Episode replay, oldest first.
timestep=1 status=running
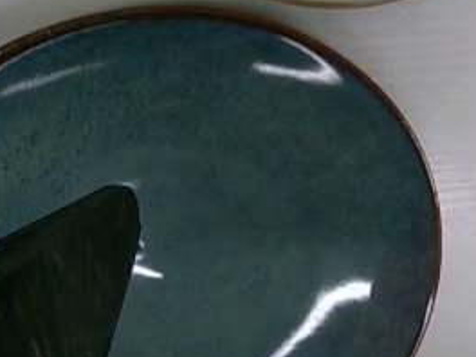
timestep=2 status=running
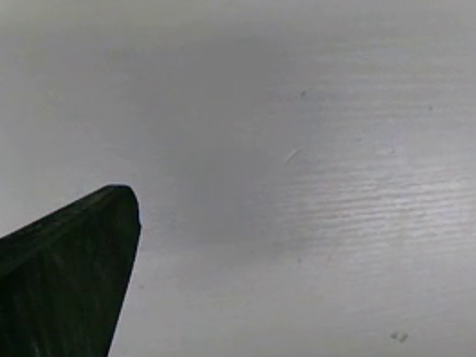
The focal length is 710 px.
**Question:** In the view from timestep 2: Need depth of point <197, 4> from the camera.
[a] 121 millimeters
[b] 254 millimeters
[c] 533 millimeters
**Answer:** b

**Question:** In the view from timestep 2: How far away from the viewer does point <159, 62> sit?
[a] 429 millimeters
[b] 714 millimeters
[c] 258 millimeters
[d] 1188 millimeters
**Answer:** c

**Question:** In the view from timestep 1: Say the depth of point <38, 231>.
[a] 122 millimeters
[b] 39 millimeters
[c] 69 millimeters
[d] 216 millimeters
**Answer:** a

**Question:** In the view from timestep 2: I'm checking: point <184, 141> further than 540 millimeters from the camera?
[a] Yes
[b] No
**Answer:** b

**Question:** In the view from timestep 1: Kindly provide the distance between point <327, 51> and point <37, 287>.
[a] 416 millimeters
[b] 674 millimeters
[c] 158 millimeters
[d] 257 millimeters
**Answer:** c

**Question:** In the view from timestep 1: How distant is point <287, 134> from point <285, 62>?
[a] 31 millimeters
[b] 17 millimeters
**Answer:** a

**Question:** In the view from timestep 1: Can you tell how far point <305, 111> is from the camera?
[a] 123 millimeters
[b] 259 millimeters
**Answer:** b

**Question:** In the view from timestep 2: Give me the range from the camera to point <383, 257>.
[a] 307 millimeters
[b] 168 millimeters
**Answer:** a

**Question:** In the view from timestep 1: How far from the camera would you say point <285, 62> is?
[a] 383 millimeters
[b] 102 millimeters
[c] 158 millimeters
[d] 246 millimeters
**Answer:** d

